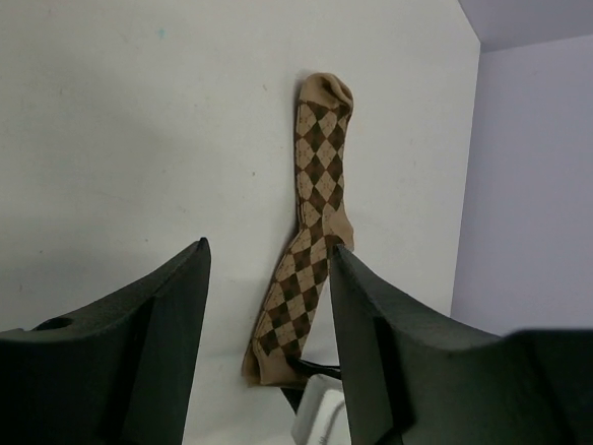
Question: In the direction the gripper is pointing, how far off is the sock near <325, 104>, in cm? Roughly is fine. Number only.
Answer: 25

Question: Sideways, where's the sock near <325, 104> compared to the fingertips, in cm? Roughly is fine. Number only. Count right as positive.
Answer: +4

